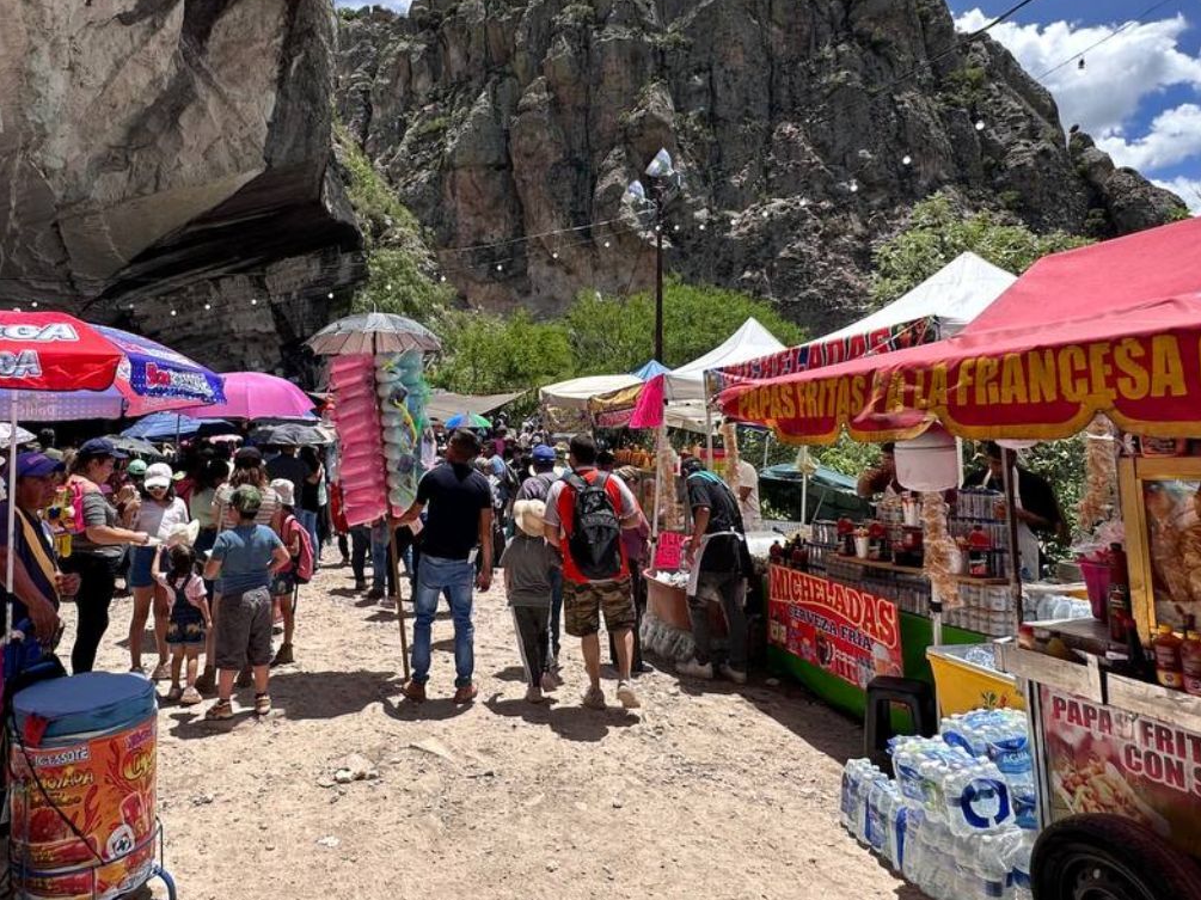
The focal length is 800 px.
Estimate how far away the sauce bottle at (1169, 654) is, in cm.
283.0
